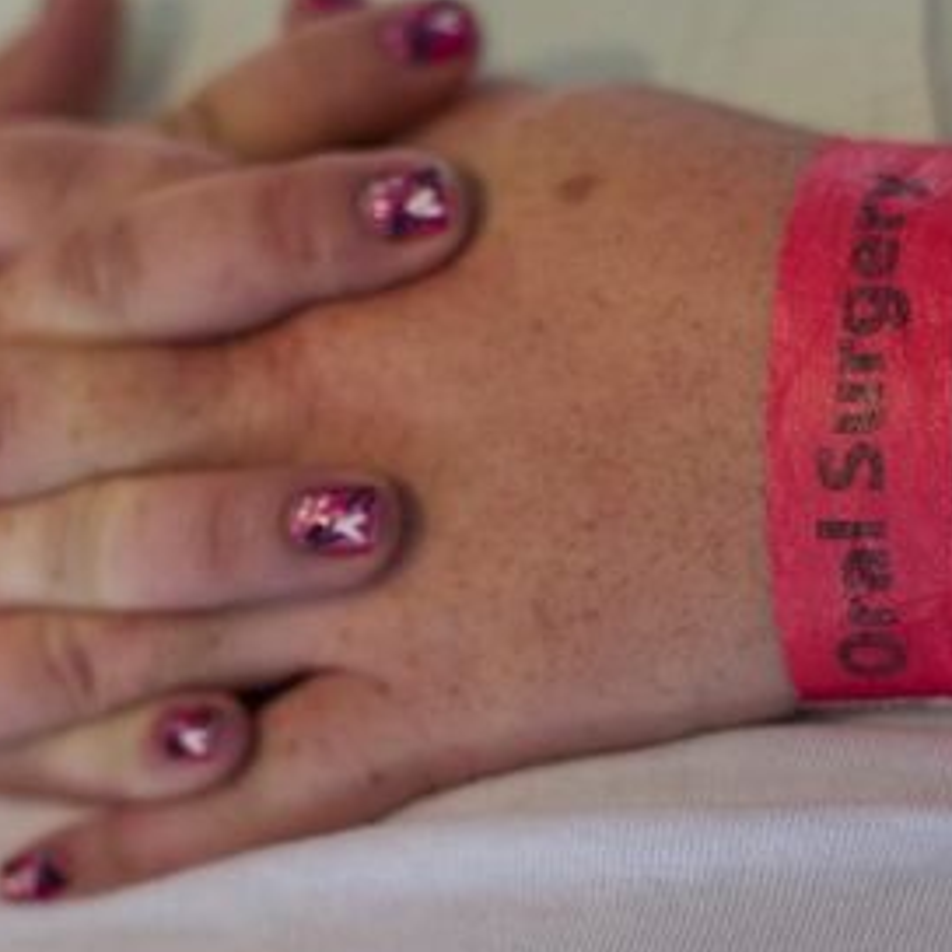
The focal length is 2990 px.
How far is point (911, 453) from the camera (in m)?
0.338
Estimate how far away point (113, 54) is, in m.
0.455
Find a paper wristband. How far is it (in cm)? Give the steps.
Position in the image: (869, 428)
Opposite edges: (869, 694), (876, 148)
Apparent size = √((876 − 869)² + (694 − 148)²) = 546 px
True size ≈ 6.3 cm
Depth = focal length × true size ÷ apparent size = 2990 × 6.3 ÷ 546 = 34.5 cm
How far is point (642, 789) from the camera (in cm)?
35.9
